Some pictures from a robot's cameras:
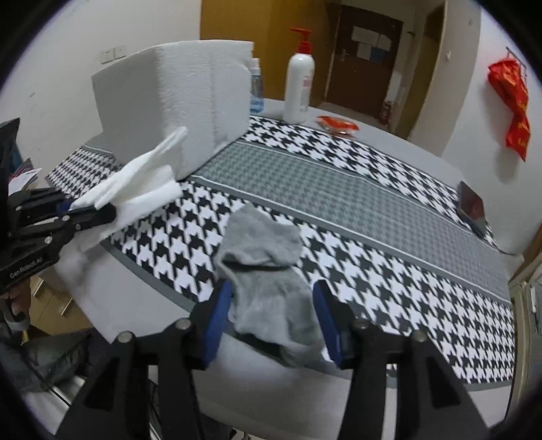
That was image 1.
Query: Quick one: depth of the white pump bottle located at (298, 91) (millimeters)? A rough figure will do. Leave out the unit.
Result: 312
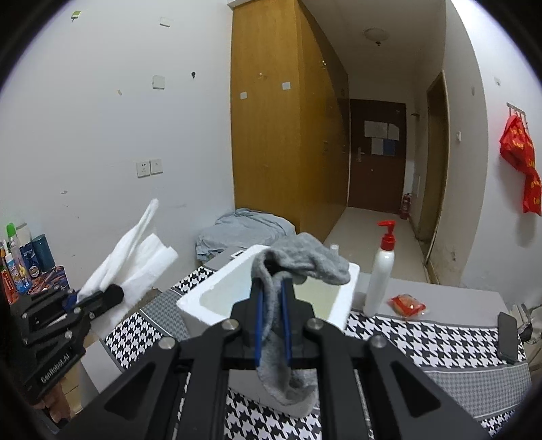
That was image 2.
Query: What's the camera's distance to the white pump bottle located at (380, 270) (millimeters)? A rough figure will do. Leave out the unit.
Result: 334
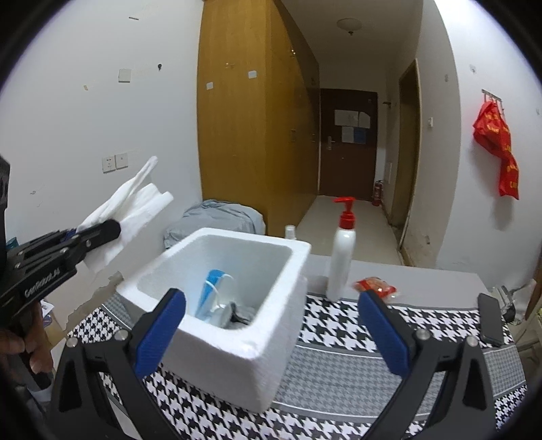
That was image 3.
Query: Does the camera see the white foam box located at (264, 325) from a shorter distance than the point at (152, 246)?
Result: yes
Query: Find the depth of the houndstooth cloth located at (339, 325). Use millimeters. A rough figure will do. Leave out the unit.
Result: 323
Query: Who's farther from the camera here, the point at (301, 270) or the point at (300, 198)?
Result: point at (300, 198)
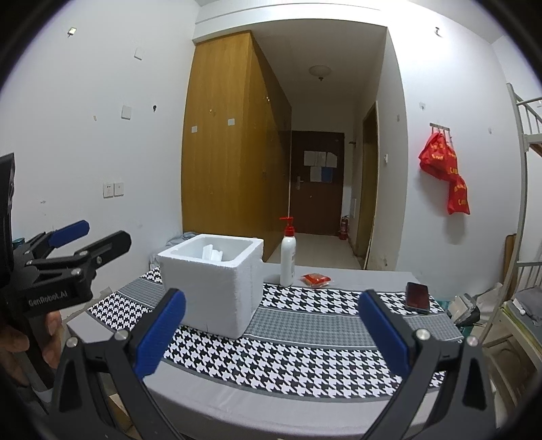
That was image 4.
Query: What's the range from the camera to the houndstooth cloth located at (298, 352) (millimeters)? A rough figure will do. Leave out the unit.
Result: 336
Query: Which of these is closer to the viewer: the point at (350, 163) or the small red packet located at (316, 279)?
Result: small red packet located at (316, 279)
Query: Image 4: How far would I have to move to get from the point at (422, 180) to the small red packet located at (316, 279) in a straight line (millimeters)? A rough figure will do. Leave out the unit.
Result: 1221
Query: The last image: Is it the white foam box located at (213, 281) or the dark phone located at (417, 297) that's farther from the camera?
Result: dark phone
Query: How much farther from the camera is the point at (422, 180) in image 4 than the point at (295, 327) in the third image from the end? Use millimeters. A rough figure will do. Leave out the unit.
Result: 1090
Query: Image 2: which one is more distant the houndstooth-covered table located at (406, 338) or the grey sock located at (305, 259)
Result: houndstooth-covered table
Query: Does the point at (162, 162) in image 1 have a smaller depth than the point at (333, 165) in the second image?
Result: yes
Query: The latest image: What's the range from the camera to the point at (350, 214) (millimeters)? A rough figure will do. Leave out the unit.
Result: 3639
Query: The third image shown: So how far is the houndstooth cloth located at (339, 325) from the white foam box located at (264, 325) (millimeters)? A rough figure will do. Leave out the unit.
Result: 237
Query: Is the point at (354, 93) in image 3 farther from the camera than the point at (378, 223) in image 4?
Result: yes
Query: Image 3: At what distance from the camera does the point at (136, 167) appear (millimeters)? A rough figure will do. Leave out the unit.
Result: 1003
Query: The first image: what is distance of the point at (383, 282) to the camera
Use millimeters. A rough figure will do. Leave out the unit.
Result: 162
